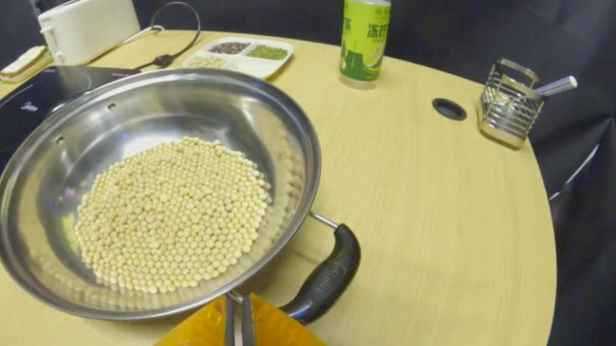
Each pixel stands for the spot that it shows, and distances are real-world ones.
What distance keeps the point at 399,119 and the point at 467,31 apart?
384 mm

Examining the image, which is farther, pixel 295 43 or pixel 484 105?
pixel 295 43

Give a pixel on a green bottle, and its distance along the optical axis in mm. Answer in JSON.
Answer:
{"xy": [364, 28], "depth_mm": 356}

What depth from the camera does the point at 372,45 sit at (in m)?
0.374

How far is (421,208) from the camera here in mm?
282

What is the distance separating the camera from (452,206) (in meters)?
0.286

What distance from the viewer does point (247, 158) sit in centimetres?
27.7

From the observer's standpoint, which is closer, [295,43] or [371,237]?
[371,237]

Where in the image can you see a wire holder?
(507, 103)

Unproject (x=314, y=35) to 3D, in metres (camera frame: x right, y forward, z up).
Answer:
(0.031, 0.625, 0.351)

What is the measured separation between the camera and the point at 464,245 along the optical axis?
9.95 inches

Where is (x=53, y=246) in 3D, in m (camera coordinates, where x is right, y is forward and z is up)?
(-0.204, 0.176, -0.070)

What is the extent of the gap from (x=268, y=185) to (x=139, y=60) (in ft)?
1.456

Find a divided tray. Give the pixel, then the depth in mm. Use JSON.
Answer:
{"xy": [241, 57], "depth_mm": 447}

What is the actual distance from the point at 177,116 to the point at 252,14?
47.5cm

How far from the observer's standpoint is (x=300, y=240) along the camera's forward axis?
24.8 cm

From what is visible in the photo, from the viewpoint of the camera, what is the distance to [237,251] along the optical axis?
0.217 m

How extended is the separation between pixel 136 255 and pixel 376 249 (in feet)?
0.649

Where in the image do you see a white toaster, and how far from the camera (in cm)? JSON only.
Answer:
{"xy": [88, 24], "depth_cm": 42.0}

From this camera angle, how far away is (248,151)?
0.278m

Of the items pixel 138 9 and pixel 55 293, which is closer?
pixel 55 293

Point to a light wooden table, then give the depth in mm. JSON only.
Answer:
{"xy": [439, 211], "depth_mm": 280}
